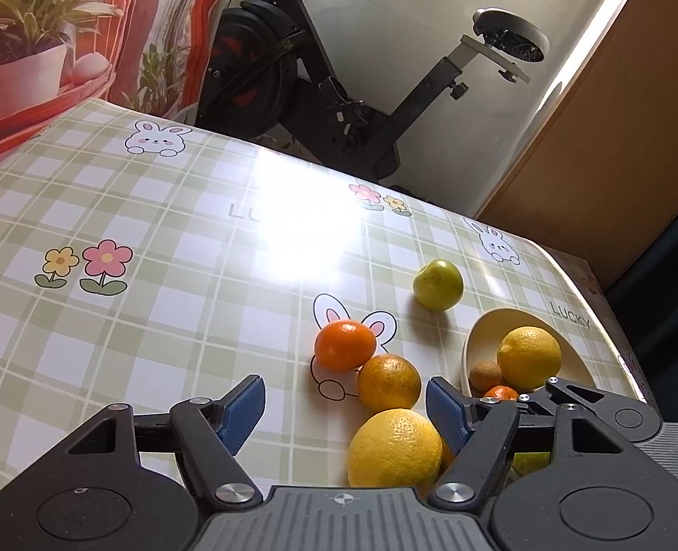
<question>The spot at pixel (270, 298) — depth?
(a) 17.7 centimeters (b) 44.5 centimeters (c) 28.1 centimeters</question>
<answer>(c)</answer>
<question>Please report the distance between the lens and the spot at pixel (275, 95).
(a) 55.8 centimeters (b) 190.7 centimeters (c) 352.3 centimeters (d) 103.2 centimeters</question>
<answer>(d)</answer>
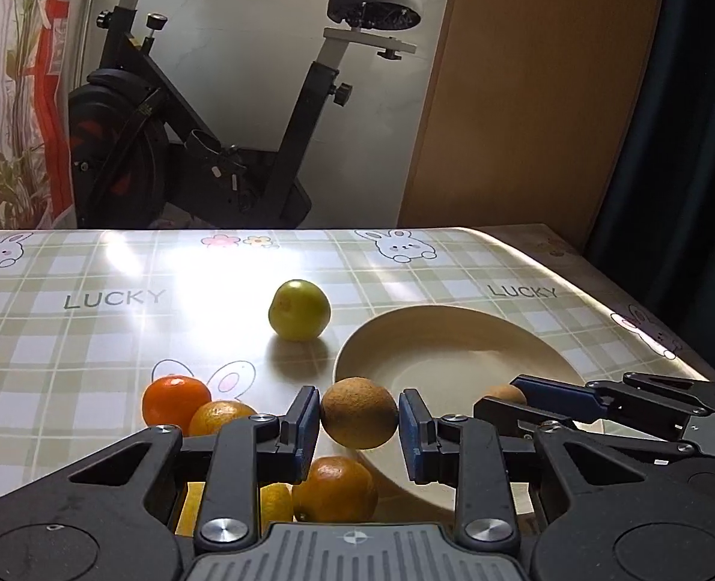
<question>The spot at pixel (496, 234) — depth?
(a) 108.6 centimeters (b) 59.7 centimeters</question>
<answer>(b)</answer>
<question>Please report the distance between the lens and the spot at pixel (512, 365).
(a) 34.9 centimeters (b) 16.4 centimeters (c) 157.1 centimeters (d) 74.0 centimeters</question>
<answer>(a)</answer>
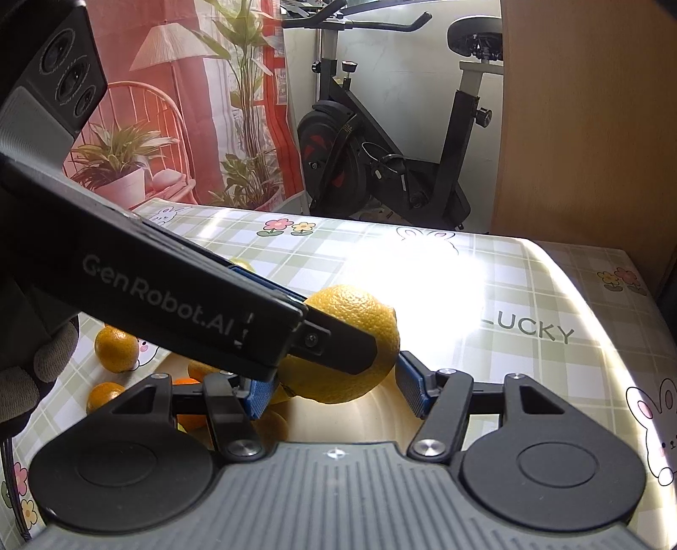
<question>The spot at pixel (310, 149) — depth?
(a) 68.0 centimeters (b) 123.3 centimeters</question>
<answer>(b)</answer>
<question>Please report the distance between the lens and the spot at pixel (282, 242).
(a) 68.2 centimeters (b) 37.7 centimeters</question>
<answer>(b)</answer>
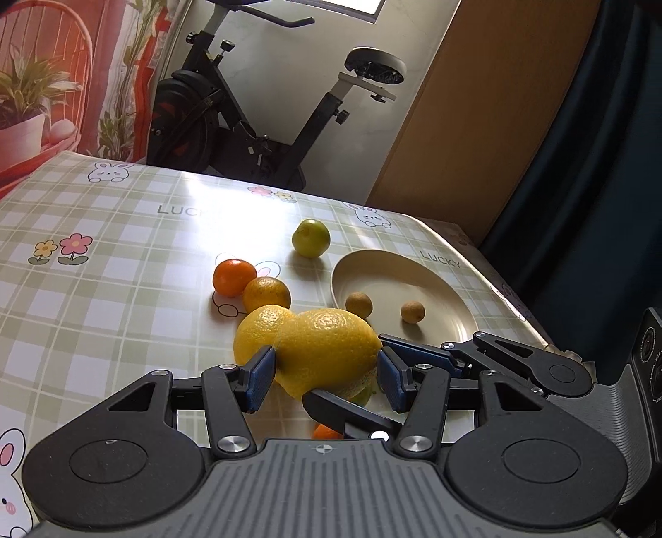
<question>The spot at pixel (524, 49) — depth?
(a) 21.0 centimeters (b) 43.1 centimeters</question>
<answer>(b)</answer>
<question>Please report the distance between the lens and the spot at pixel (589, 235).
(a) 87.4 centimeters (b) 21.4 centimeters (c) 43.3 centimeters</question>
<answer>(c)</answer>
